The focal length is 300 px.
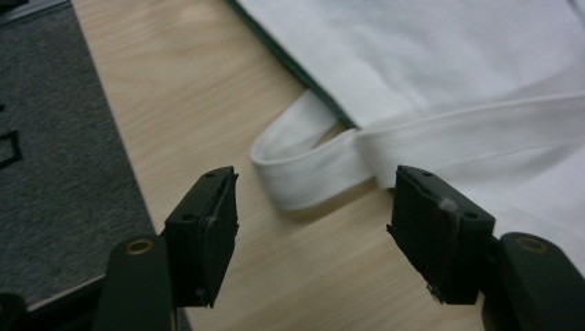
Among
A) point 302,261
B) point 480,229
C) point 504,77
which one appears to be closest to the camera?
point 480,229

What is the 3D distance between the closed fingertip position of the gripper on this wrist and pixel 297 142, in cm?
4.8

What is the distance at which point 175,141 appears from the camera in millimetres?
156

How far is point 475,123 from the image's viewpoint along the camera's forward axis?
0.148 meters

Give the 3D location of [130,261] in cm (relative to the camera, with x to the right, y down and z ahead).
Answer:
(-3.4, 2.0, 6.2)

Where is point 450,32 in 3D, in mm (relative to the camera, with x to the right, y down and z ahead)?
(91, -77, 171)

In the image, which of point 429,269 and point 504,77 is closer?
point 429,269

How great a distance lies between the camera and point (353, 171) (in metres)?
0.150

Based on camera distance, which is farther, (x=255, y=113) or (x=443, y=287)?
(x=255, y=113)

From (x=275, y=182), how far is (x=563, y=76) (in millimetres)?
169

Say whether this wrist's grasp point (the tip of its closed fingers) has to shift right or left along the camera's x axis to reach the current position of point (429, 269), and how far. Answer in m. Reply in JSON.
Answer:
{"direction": "right", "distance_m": 0.026}

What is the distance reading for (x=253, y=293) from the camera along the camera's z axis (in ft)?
0.445

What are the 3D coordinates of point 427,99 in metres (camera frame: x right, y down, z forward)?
(0.073, -0.036, 0.162)

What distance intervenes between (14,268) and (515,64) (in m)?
1.263

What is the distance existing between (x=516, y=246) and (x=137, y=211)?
103.3 cm

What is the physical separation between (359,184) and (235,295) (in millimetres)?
79

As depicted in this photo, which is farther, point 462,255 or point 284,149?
point 284,149

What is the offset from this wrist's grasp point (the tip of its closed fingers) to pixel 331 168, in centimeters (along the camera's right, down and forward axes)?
(1.0, -0.6, 3.5)

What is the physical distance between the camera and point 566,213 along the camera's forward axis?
147mm

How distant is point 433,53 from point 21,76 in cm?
142.7

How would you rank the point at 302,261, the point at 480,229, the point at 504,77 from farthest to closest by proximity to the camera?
the point at 504,77, the point at 302,261, the point at 480,229

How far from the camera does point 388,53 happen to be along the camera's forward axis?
170 millimetres

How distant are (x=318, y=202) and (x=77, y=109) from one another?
1199 millimetres

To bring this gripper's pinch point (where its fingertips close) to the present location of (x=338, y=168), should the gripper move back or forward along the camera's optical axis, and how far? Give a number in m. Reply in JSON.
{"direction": "forward", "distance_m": 0.035}

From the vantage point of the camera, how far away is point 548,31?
0.171m

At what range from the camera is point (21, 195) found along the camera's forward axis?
3.153 feet

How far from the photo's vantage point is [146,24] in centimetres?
17.7
